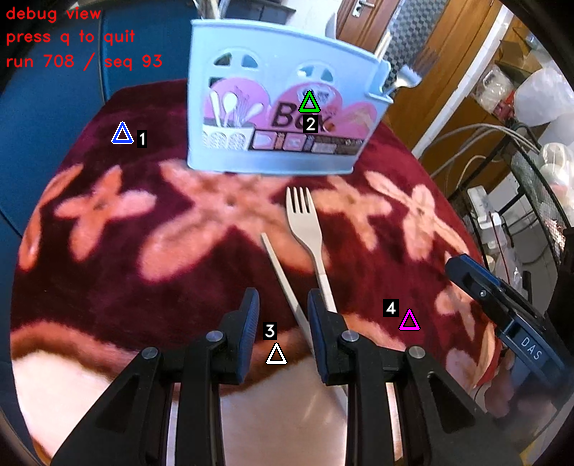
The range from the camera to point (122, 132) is 19.7 cm.
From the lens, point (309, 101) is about 15.3 cm away.
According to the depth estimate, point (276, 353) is 12.2 cm from the camera.
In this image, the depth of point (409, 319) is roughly 15.7 cm.
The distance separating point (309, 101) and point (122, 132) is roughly 23.3 cm.
